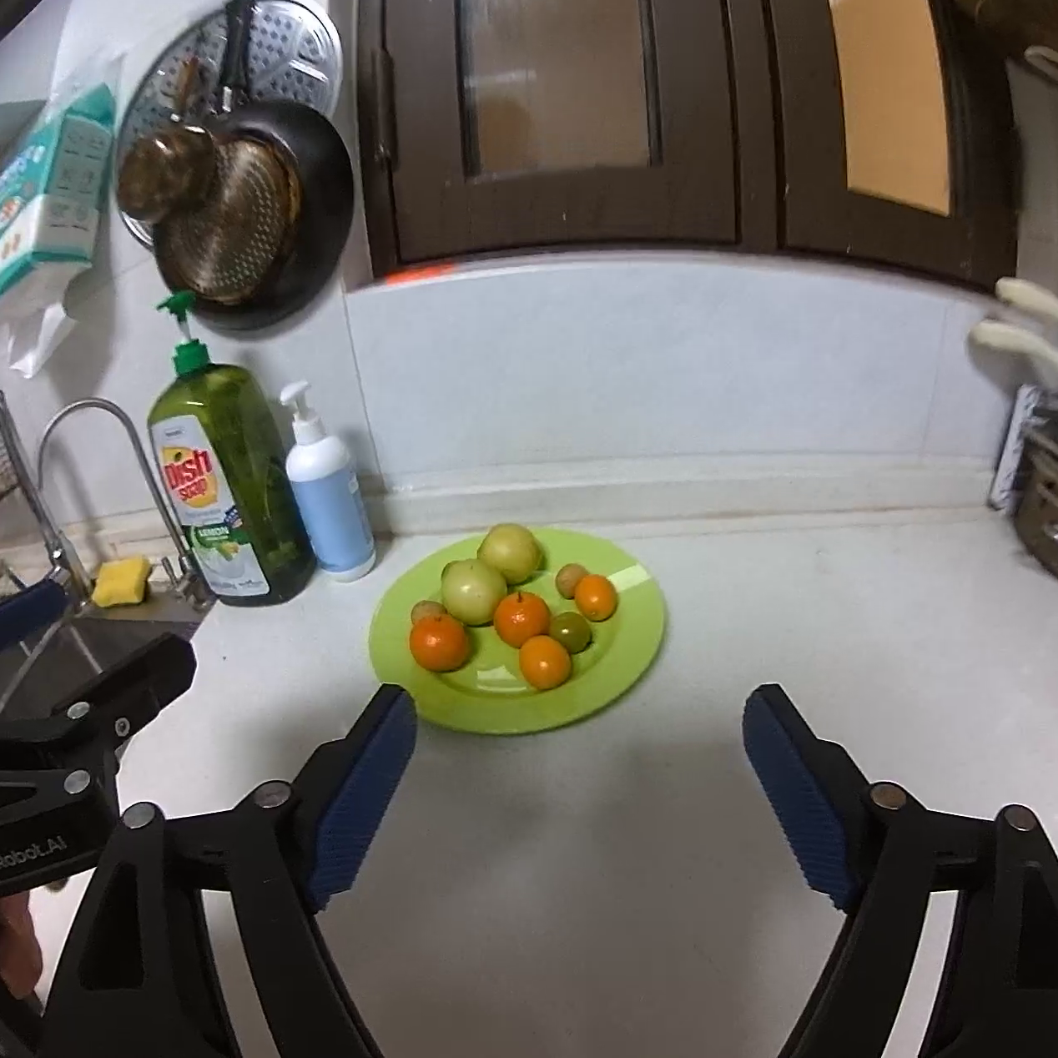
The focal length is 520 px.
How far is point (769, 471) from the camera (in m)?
0.488
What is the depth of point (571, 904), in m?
0.214
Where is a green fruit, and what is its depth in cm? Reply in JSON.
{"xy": [570, 630], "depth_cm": 34.9}
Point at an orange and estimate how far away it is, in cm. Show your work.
Position in the image: (546, 664)
Edges: (524, 643), (563, 682)
Apparent size = sqrt((563 - 524)^2 + (682 - 643)^2) = 55 px
Physical size: about 3.5 cm
Depth = focal length * physical size / apparent size = 520 * 3.5 / 55 = 33.1 cm
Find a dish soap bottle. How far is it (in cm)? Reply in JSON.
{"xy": [213, 426], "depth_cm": 32.4}
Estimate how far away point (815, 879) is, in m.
0.068
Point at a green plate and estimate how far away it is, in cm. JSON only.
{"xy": [481, 697], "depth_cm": 32.4}
